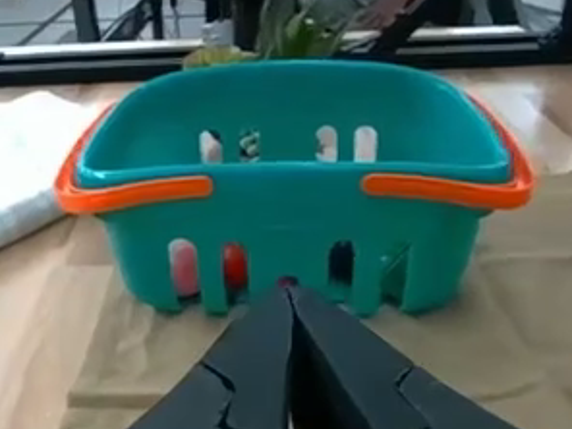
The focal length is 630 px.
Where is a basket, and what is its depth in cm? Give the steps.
Location: (379, 209)
Endpoints: (56, 183), (530, 189)
Size in pixels = √((530 - 56)² + (189 - 183)²) = 474 px
Physical size ≈ 22.4 cm
Distance from the camera = focal length · physical size / size in pixels = 630 · 22.4 / 474 = 29.8 cm
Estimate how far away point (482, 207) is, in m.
0.27
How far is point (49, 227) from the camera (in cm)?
43.8
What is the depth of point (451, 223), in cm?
29.0
